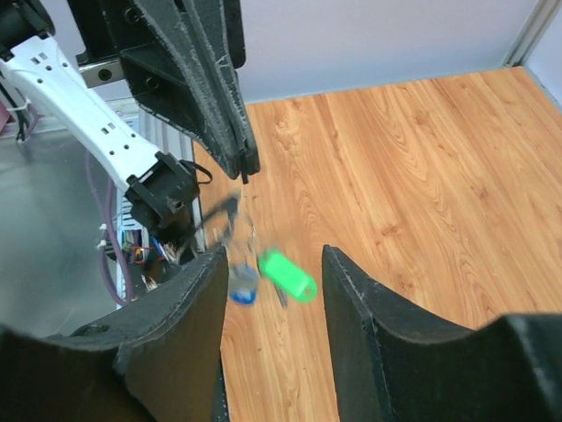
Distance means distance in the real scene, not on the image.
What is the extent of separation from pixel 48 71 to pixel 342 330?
18.60 inches

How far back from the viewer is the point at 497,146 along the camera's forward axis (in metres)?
0.713

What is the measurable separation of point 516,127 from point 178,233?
64.6cm

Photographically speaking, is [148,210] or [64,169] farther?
[64,169]

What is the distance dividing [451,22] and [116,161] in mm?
684

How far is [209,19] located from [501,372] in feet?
0.449

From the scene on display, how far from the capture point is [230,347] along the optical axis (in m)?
0.517

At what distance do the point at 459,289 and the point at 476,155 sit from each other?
267 mm

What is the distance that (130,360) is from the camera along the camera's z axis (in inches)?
2.22

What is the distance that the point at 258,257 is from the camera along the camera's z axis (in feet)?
1.926

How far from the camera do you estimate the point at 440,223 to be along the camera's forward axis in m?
0.624

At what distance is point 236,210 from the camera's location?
625mm

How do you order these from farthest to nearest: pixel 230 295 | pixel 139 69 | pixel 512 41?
1. pixel 512 41
2. pixel 230 295
3. pixel 139 69

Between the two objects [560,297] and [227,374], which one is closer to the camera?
[227,374]

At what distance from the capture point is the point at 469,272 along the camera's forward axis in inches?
22.82

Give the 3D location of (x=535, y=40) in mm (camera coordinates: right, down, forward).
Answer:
(532, -355, 816)

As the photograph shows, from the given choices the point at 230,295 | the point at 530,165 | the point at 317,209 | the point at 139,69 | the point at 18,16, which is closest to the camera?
the point at 139,69

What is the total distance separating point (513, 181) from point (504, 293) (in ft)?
0.701

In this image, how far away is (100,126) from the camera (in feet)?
1.504

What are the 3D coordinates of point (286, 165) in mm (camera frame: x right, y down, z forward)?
(9, -78, 680)

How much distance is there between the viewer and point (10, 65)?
1.377 feet

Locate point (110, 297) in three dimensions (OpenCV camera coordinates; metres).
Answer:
(-0.238, 0.121, 0.545)

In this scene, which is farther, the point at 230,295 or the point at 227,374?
the point at 230,295
